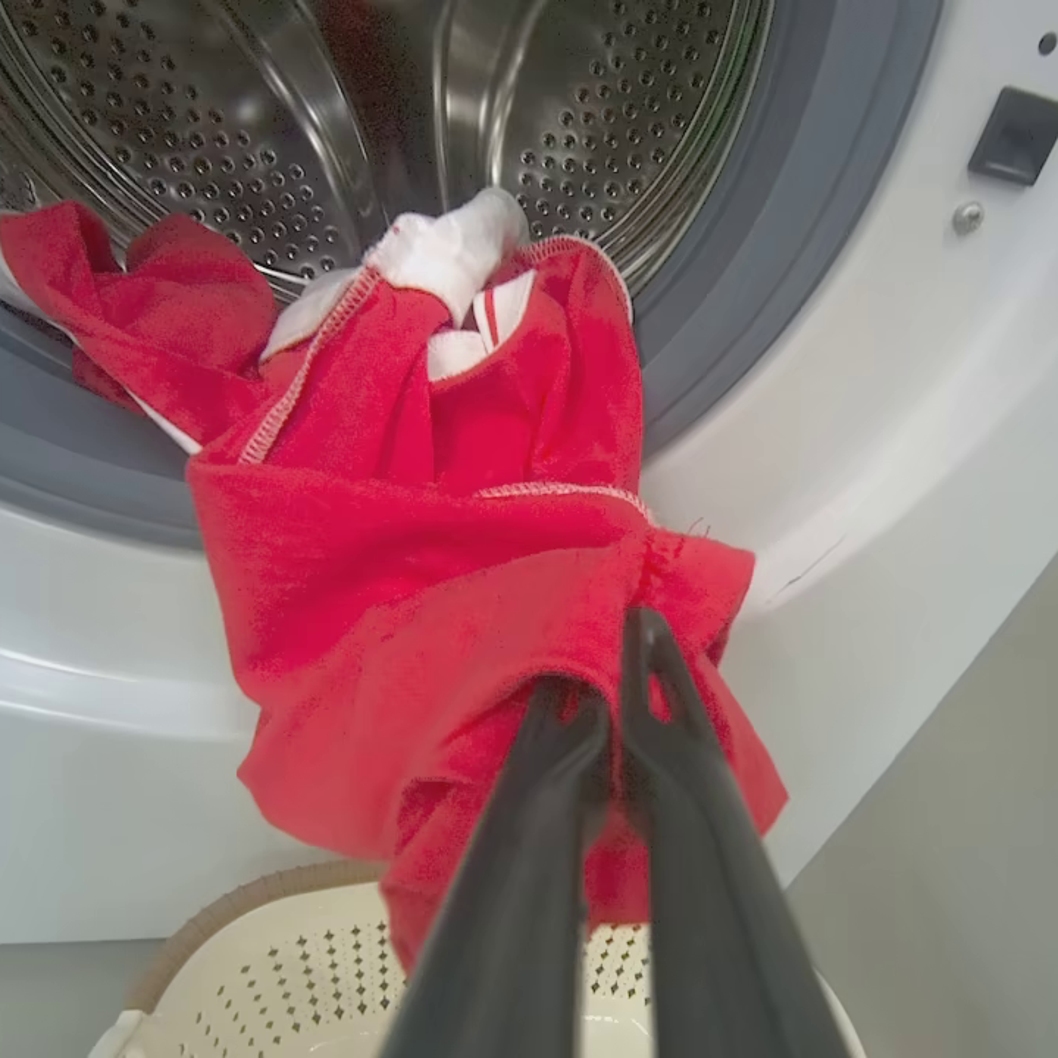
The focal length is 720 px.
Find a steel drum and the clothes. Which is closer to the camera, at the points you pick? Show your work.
Steel drum: pixel (334, 90), depth ≈ 41.1 cm
Clothes: pixel (406, 587), depth ≈ 17.9 cm
Comparison: 17.9 < 41.1
Closer to the camera: clothes
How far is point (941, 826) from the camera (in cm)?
55.0
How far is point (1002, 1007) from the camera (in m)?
0.458
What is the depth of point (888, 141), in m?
0.184
